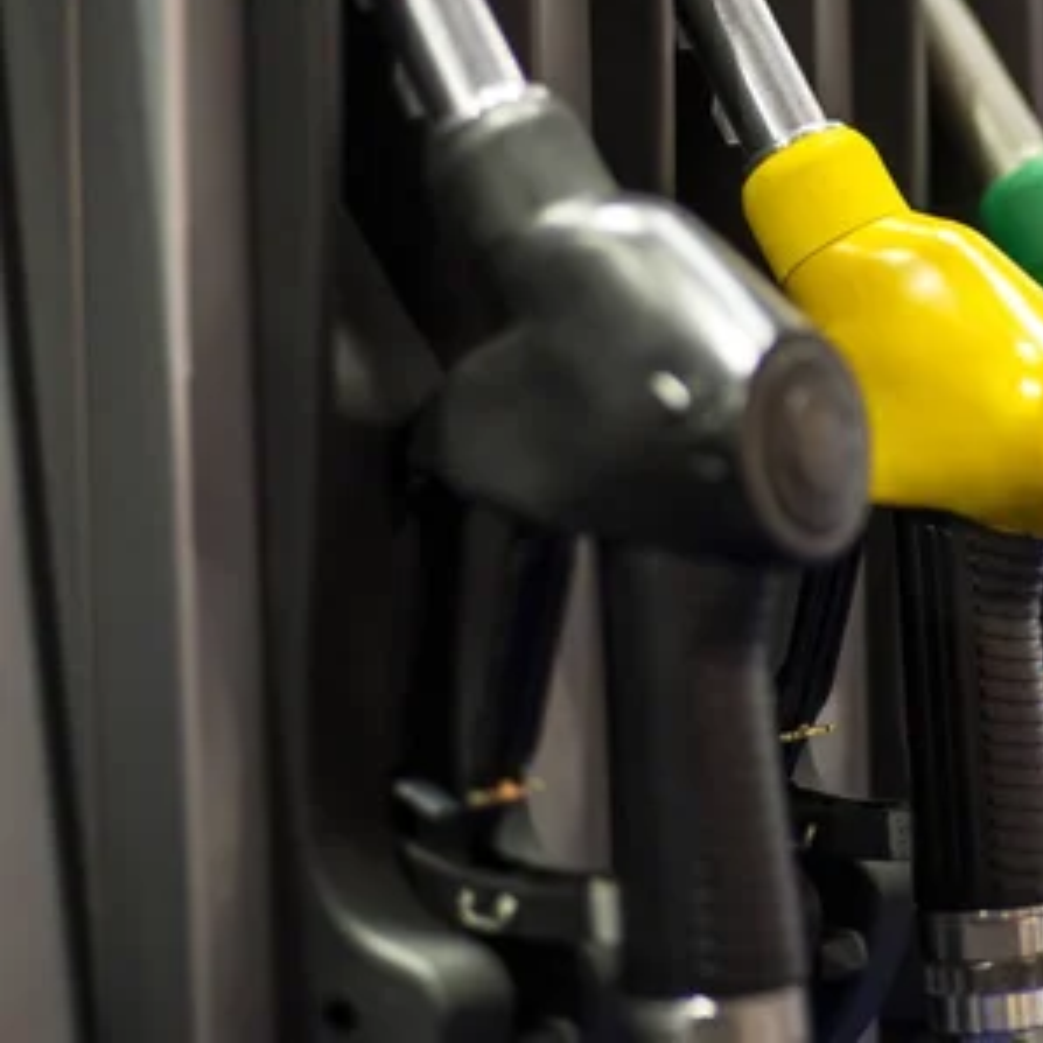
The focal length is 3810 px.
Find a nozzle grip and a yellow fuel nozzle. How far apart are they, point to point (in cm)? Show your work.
Nozzle grip: at (698, 782), depth ≈ 108.5 cm
Yellow fuel nozzle: at (908, 288), depth ≈ 119.9 cm
Difference across the image ≈ 15.3 cm
Depth difference = 119.9 - 108.5 = 11.4 cm
Straight-line distance = √(difference across the image² + depth difference²) = √(15.3² + 11.4²) = 19.1 cm
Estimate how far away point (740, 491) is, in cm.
104.8
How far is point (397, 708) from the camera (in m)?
1.214
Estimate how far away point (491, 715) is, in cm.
119.3
